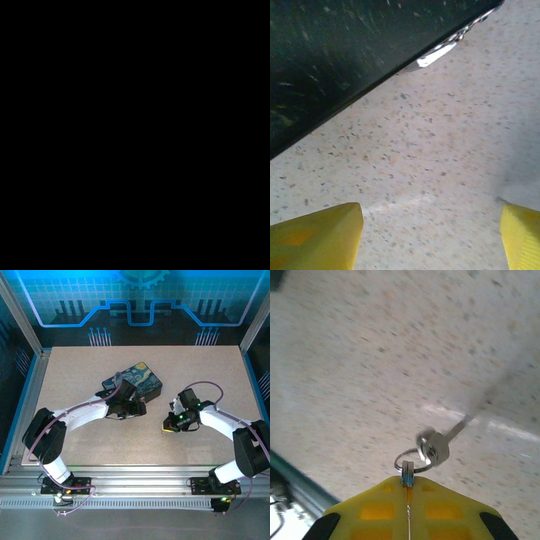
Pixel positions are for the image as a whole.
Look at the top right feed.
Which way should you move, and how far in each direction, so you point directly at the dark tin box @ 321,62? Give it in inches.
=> Left by 1.2 inches; up by 2.5 inches.
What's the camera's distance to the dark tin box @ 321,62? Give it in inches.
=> Approx. 2.3 inches.
